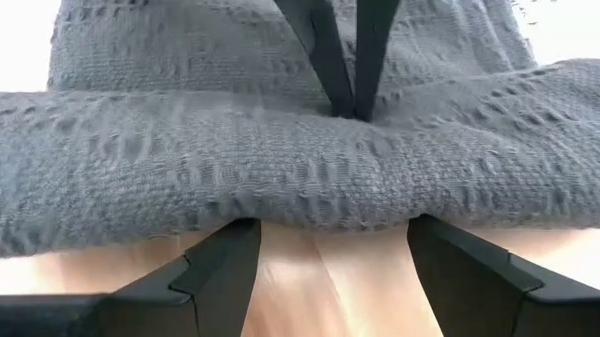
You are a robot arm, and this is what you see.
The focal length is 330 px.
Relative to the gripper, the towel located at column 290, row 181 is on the left.
